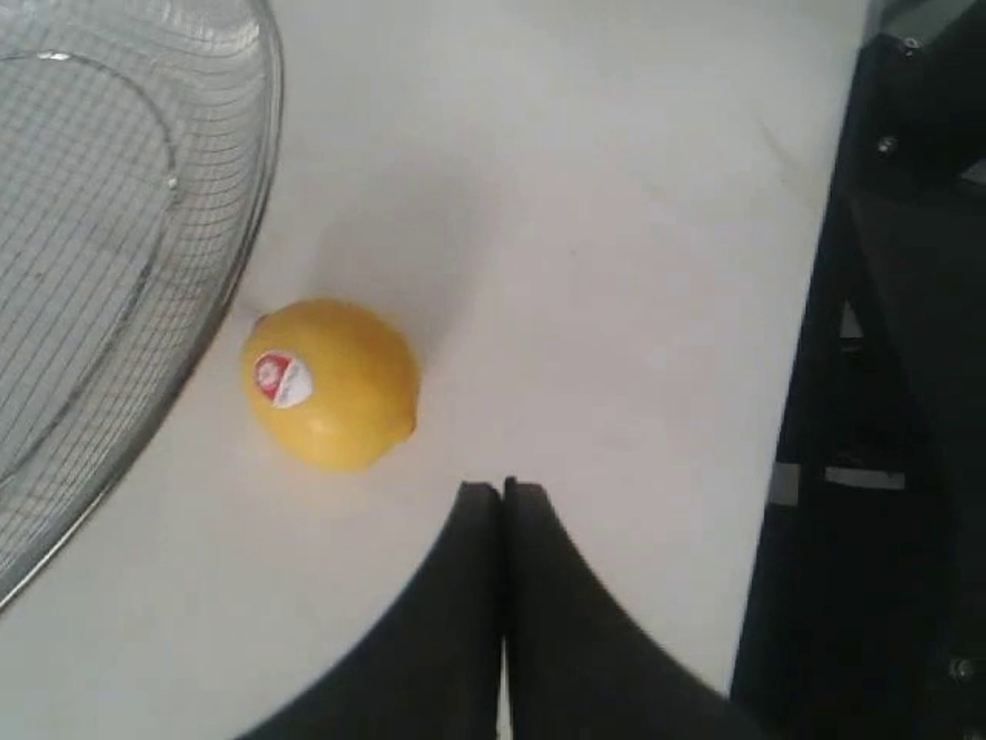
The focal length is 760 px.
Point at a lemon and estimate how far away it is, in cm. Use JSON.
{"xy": [332, 387], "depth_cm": 24.4}
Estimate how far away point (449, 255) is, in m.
0.338
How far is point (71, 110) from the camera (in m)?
0.313
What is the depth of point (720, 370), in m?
0.345
